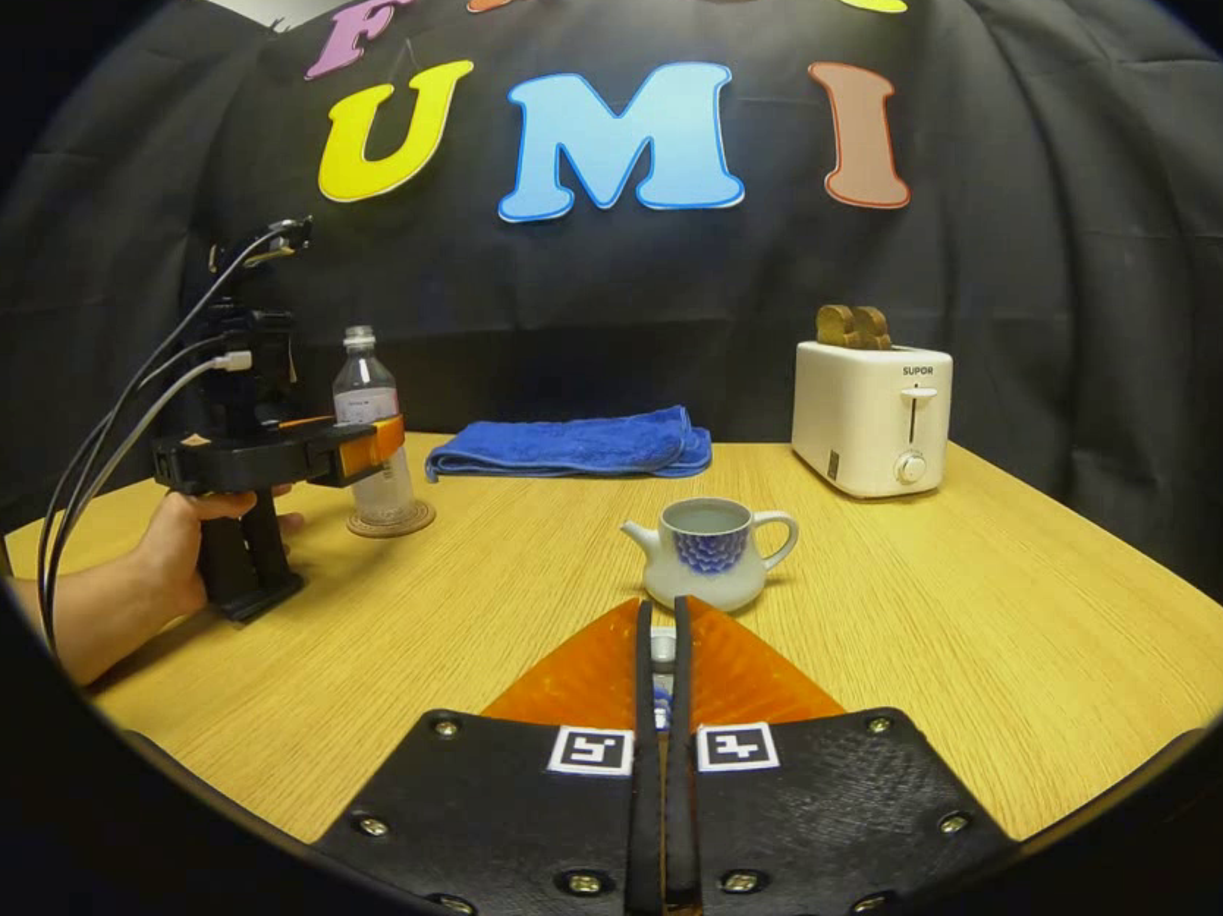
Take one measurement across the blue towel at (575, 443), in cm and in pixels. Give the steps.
True size ≈ 34.9 cm
Edge pixels: (440, 446), (709, 441)
Size in pixels = √((709 − 440)² + (446 − 441)²) = 269 px
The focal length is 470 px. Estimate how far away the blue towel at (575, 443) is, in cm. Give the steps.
Depth = focal length × true size / size in pixels = 470 × 34.9 / 269 = 61.0 cm
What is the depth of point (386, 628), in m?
0.233
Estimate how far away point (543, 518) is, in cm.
43.2
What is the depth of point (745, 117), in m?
0.573
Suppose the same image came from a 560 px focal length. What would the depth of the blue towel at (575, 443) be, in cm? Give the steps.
Depth = focal length × true size / size in pixels = 560 × 34.9 / 269 = 72.7 cm
